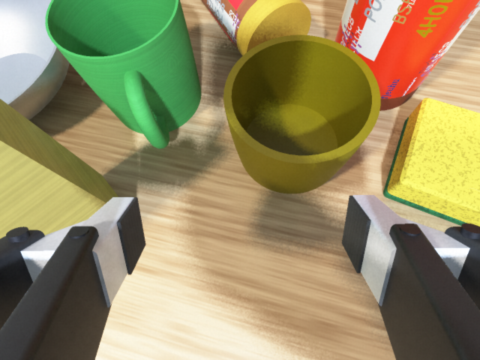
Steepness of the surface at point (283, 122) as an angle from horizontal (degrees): 0 degrees
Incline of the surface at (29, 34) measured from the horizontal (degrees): 36 degrees
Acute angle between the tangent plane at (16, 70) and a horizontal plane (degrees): 0 degrees
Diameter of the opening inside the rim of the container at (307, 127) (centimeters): 7 cm
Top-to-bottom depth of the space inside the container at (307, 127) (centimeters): 6 cm
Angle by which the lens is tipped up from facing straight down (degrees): 21 degrees
